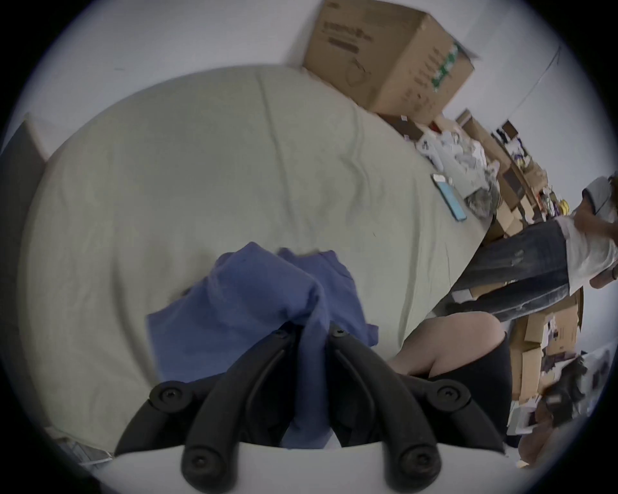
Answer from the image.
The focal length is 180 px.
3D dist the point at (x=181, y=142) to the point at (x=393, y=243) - 18.4 inches.
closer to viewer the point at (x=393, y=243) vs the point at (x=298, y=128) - The point at (x=393, y=243).
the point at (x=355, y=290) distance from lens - 9.5 inches.
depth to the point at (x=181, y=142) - 10.9 inches.
